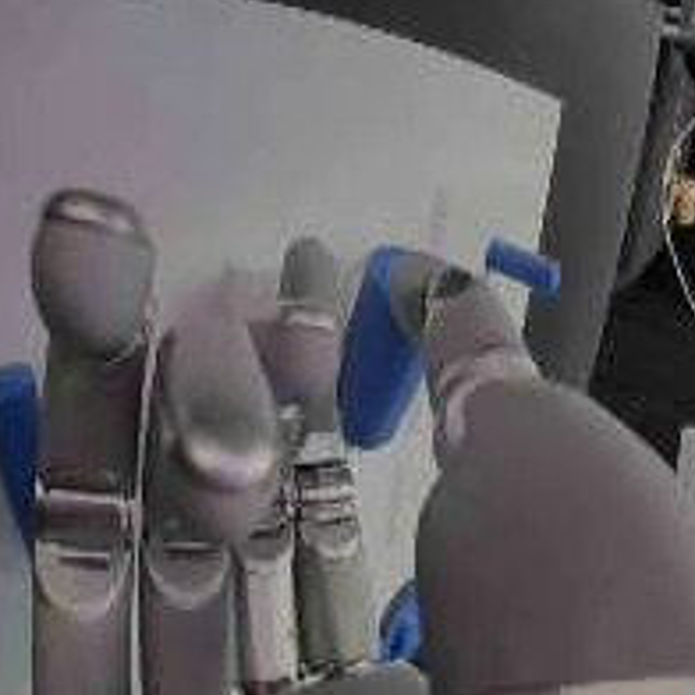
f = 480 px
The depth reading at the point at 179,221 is 133 mm.
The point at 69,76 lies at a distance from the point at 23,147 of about 17 mm.
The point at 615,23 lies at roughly 375 mm from the camera.
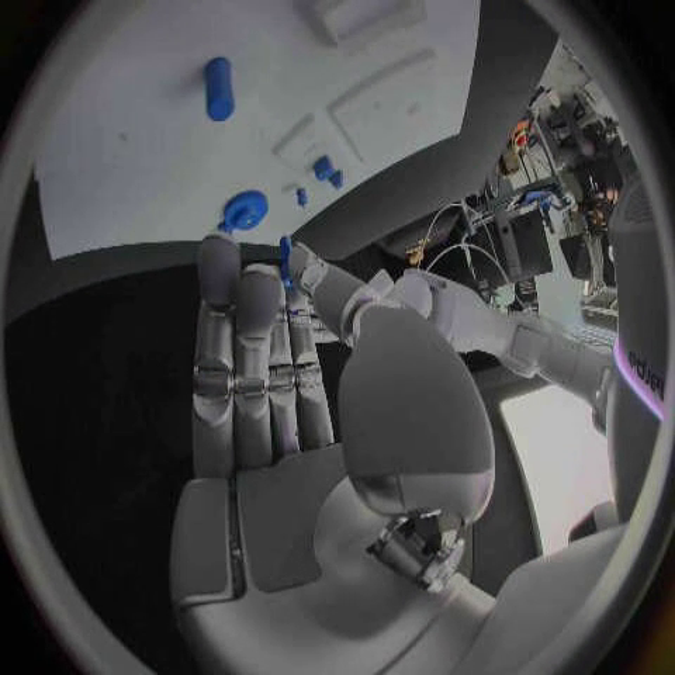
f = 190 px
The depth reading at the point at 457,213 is 970 mm.
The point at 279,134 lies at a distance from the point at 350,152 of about 102 mm.
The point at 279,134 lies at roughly 138 mm from the camera.
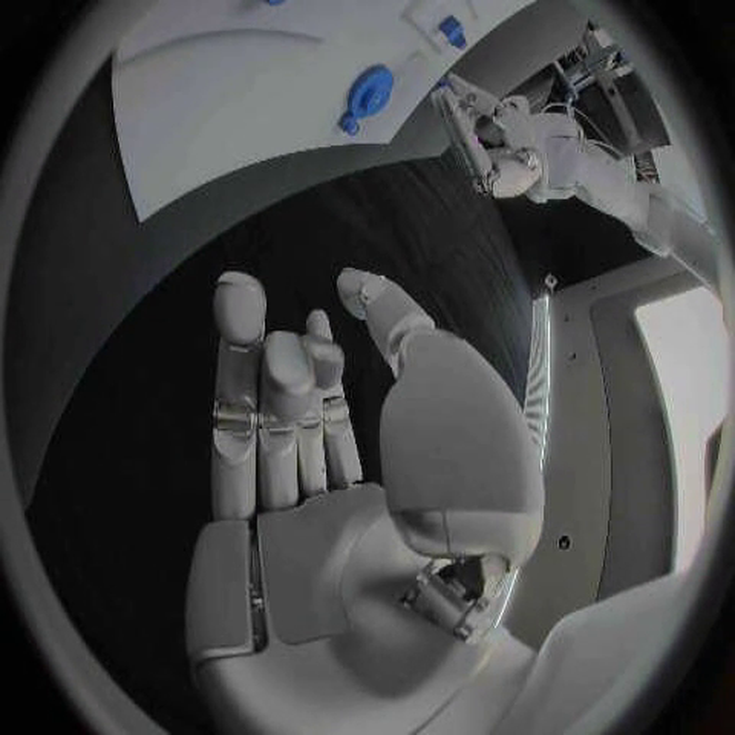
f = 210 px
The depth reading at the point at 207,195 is 137 mm.
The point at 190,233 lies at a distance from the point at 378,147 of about 331 mm.
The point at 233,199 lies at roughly 171 mm from the camera.
